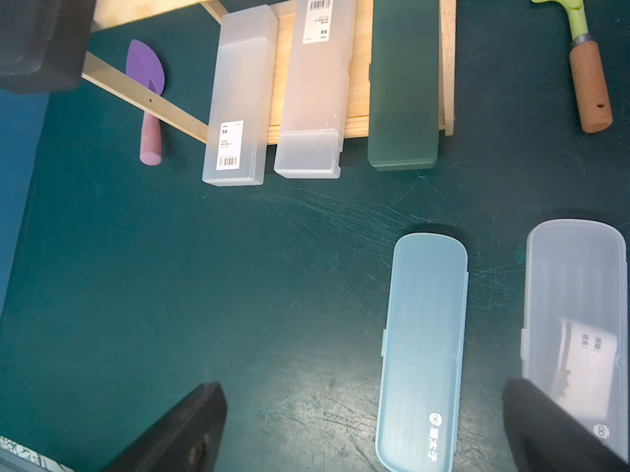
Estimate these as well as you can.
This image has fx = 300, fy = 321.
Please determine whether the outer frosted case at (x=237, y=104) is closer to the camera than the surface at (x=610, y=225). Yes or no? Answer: No
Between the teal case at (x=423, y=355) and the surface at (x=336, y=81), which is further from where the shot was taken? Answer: The surface at (x=336, y=81)
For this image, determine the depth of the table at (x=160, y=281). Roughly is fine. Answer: 18 in
